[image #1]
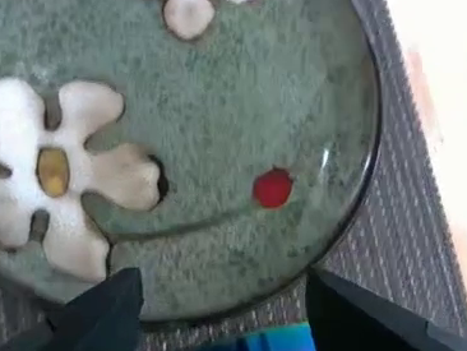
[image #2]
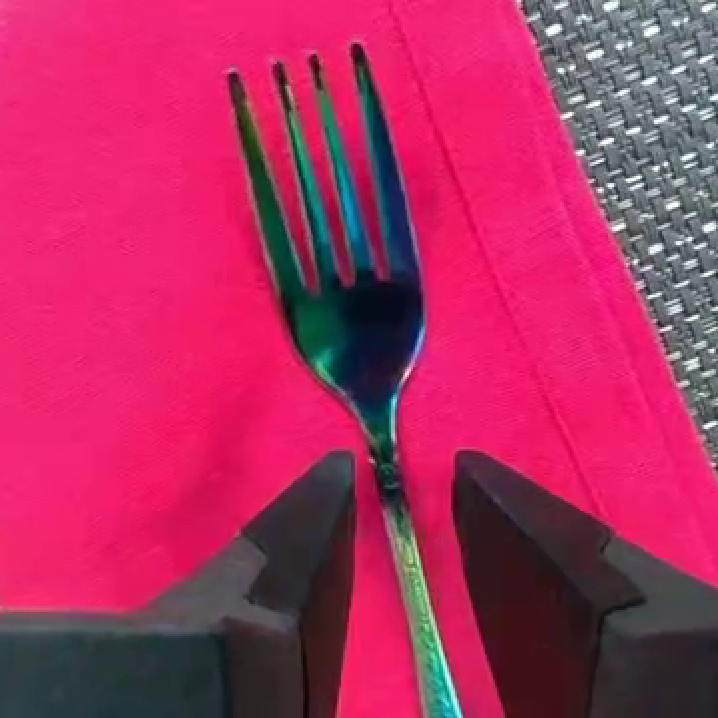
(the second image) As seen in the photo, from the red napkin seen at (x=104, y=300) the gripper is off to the right.
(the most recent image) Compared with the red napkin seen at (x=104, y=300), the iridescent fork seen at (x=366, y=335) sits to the right in the photo.
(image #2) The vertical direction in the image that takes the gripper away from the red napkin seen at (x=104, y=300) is down.
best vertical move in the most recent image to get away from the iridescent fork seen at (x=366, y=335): down
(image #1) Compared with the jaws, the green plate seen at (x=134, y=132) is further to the left in the image.
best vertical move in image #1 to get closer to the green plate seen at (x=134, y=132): up
